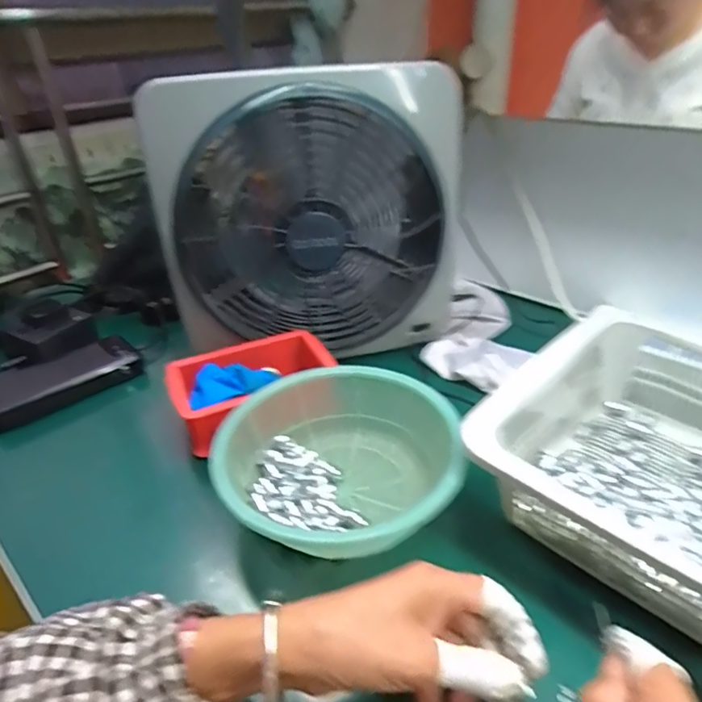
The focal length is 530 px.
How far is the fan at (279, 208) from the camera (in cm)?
53.8
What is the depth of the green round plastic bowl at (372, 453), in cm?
41.9
